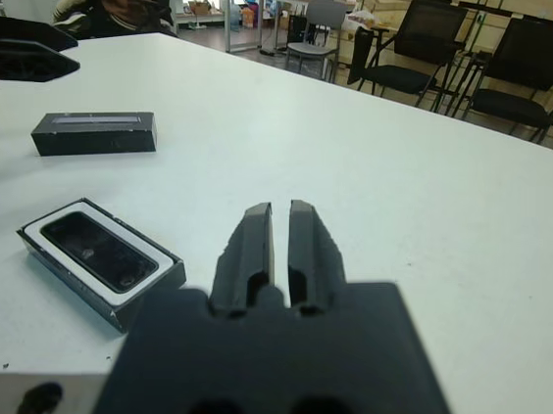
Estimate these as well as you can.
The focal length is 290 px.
3D distance between the point at (409, 38) and the point at (222, 93) (metres) ... 2.18
3D distance between the point at (376, 46) and the point at (342, 75) (metres) ... 0.43
3D distance between the point at (347, 271) and the point at (526, 117) (metres) ... 2.11
the point at (222, 93) depth value (metres) ... 0.53
viewer distance to the point at (130, 76) (metres) ... 0.55
